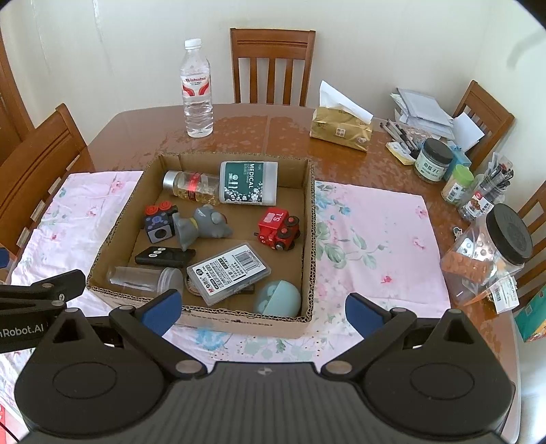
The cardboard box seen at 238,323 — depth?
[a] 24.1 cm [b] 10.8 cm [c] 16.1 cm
a
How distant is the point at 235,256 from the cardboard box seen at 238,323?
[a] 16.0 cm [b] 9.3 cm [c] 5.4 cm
b
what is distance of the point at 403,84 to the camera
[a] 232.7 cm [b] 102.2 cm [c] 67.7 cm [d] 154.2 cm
b
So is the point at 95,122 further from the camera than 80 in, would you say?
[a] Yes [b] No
b
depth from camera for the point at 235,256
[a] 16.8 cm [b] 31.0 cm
b
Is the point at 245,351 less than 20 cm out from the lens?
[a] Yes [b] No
b
